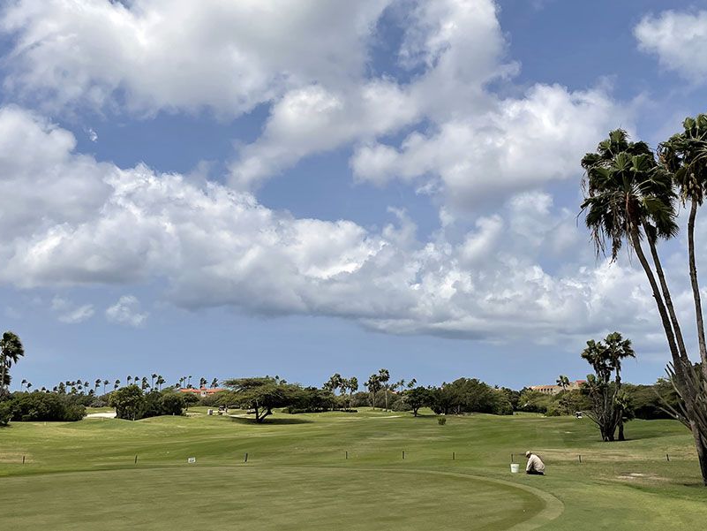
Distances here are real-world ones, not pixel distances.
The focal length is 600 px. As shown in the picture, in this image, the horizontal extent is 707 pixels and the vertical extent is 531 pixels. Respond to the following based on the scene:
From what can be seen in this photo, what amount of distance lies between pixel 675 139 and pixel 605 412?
4818 centimetres

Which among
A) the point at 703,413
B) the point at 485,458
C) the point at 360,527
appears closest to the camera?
the point at 360,527

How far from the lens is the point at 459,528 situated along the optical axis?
19.7m

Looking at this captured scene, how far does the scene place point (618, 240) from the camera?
38.7 m

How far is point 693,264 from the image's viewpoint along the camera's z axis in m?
37.1

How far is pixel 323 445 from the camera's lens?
76.1 meters

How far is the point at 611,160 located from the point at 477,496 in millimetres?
24782

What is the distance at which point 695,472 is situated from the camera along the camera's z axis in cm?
4026

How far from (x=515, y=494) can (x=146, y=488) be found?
18861 mm

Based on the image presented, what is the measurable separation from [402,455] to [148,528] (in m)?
40.2

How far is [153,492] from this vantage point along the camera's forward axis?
1172 inches

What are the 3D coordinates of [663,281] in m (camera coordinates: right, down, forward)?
(19.53, 1.01, 37.36)

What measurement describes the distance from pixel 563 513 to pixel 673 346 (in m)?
19.5

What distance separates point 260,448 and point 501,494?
49892 mm

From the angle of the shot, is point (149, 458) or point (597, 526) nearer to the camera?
point (597, 526)

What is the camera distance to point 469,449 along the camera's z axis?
68.2m

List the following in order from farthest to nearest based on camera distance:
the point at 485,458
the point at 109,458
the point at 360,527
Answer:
the point at 109,458 > the point at 485,458 > the point at 360,527

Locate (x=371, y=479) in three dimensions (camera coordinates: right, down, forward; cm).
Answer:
(103, 1245, 3483)

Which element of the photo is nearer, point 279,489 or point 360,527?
point 360,527

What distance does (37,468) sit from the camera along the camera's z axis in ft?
160

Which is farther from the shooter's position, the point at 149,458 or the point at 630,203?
the point at 149,458

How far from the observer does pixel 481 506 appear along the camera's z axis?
79.4 ft

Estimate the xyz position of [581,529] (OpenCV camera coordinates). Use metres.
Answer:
(7.43, 8.61, 19.37)
